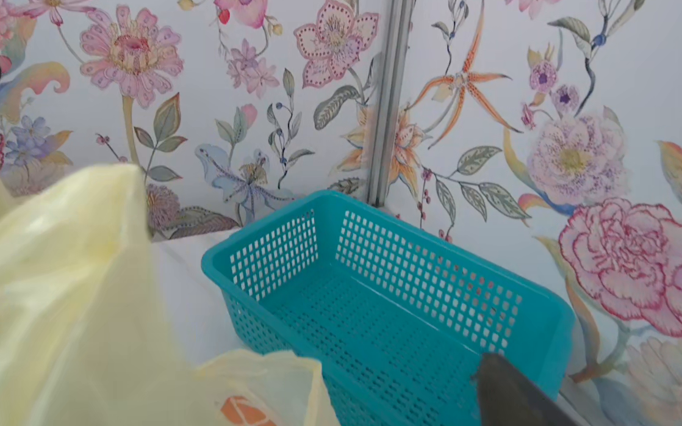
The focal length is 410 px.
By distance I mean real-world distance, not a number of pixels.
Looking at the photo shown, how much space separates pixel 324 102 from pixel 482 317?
433 mm

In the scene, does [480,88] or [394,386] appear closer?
[394,386]

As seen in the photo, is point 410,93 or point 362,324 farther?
point 410,93

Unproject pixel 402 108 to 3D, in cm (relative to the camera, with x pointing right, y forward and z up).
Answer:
(11.6, 80.7, 19.6)

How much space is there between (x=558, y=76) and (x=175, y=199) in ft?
2.038

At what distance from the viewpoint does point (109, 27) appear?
0.548m

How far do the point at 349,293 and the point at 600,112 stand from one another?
0.382 m

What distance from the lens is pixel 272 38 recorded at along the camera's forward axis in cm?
66.9

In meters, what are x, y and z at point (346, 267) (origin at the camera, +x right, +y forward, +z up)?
(0.004, 0.665, -0.074)

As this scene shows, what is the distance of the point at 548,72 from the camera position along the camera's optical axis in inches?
21.13

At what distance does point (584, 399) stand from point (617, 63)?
367 mm

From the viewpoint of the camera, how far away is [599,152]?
0.506 metres

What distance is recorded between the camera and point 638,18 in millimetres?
441

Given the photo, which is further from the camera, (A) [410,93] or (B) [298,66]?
(A) [410,93]

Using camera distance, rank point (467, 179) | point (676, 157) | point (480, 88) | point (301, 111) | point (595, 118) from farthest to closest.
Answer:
point (301, 111), point (467, 179), point (480, 88), point (595, 118), point (676, 157)

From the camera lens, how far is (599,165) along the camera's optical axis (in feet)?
1.669

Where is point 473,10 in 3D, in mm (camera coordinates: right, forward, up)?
(199, 619, 291)

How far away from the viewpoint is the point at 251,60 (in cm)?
66.9

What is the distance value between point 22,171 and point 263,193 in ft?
1.341

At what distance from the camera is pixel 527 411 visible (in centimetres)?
8.8

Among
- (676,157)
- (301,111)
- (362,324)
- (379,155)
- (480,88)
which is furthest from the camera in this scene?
(379,155)

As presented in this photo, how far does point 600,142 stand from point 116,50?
0.661 meters

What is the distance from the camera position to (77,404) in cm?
6.7
